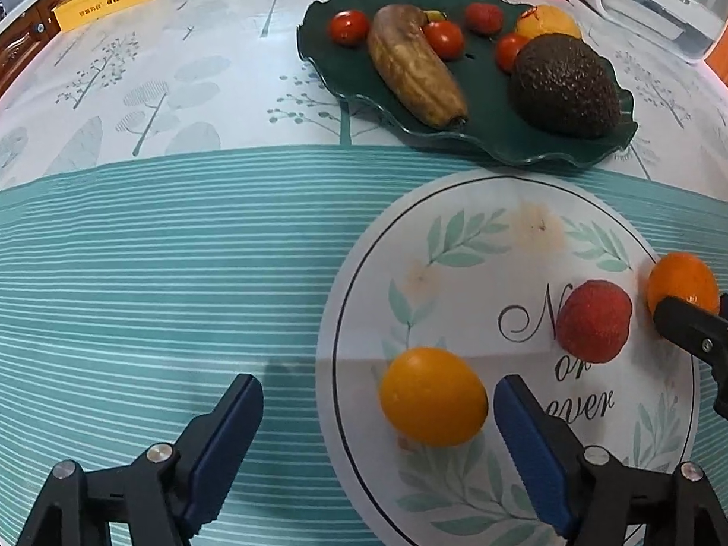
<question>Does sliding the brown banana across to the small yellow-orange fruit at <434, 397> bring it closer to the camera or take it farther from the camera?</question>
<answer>closer</answer>
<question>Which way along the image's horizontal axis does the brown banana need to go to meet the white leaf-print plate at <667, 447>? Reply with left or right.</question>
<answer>right</answer>
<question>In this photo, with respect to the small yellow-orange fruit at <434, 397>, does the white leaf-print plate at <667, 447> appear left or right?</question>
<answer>right</answer>
